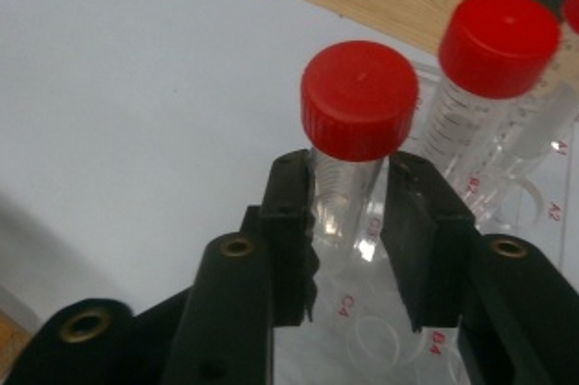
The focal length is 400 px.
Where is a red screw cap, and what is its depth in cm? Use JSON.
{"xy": [500, 39], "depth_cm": 7.4}
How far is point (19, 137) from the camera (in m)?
0.220
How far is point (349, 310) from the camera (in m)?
0.163
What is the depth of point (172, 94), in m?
0.234
